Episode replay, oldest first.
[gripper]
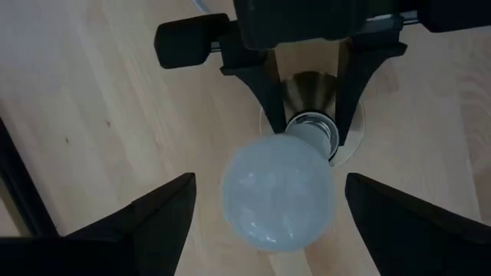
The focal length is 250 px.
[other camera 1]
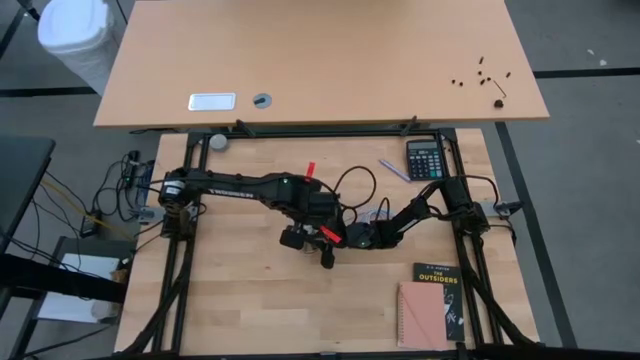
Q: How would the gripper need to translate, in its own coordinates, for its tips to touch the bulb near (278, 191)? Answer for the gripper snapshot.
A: right by 4 millimeters, down by 4 millimeters and forward by 1 millimeter
